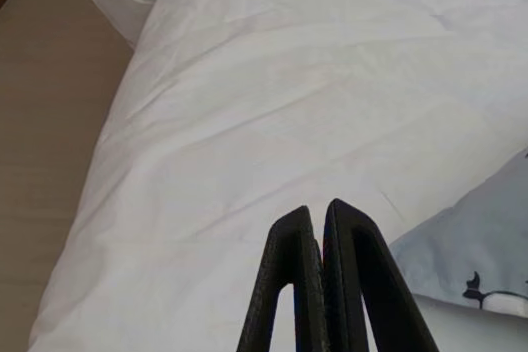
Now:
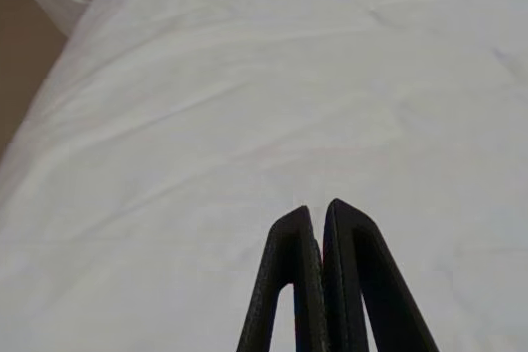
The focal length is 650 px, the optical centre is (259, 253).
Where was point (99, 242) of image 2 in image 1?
[210, 243]
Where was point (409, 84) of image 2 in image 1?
[487, 89]
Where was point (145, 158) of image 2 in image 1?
[241, 159]
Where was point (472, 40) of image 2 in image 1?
out of view
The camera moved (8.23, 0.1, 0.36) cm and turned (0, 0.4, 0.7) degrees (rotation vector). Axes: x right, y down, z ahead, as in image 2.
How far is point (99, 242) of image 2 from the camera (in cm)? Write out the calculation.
In image 1: (210, 243)
Lens distortion: small
With the camera's turn undone = (210, 243) rotated by (0, -0.4, -0.7) degrees = (205, 244)
Parallax in x = 205 - 99 = 106 px
Pixels from centre = 205 - 259 = -54 px
Depth = (focal length * move right - pixels from centre * move ahead) / parallax = (650 * 8.23 - (-54) * 0.36) / 106 = (5349.5 - (-19.44)) / 106 = 5368.94 / 106 = 50.7 cm
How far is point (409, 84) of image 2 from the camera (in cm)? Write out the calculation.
In image 1: (487, 89)
Lens distortion: small
With the camera's turn undone = (487, 89) rotated by (0, -0.4, -0.7) degrees = (480, 87)
Parallax in x = 480 - 409 = 71 px
Pixels from centre = 480 - 259 = 221 px
Depth = (focal length * move right - pixels from centre * move ahead) / parallax = (650 * 8.23 - 221 * 0.36) / 71 = (5349.5 - 79.56) / 71 = 5269.94 / 71 = 74.2 cm
